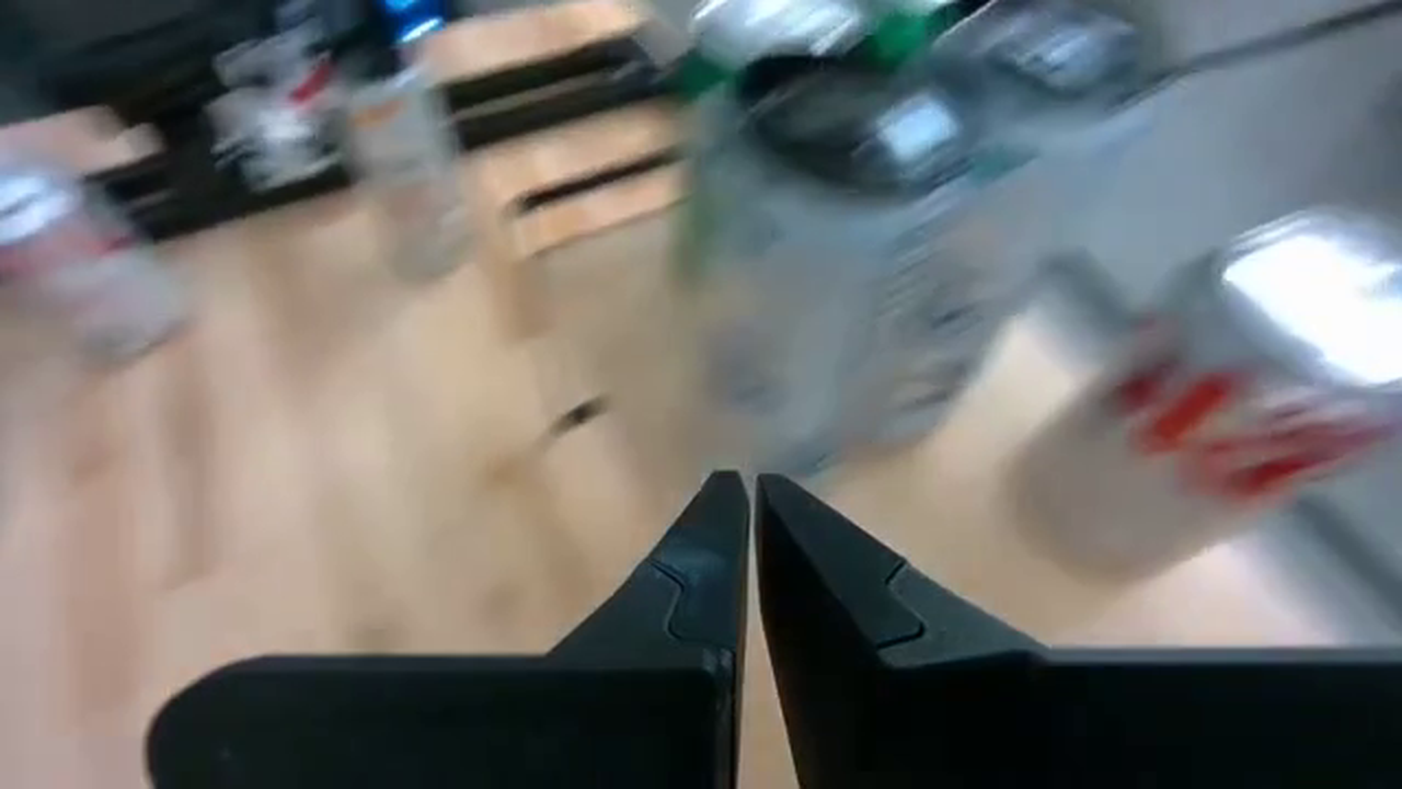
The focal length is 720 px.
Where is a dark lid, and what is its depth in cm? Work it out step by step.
Position in the image: (864, 123)
Endpoints: (738, 99), (966, 146)
Span in the image = √((966 − 738)² + (146 − 99)²) = 233 px
Actual span ≈ 4.9 cm
Depth = focal length × actual span ÷ span in the image = 720 × 4.9 ÷ 233 = 15.1 cm
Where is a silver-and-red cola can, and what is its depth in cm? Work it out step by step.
Position in the image: (1243, 402)
Endpoints: (1164, 300), (1286, 498)
Span in the image = √((1286 − 1164)² + (498 − 300)²) = 233 px
Actual span ≈ 6.2 cm
Depth = focal length × actual span ÷ span in the image = 720 × 6.2 ÷ 233 = 19.2 cm
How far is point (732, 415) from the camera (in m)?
0.213
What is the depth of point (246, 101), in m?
0.553
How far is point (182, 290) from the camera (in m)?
0.502
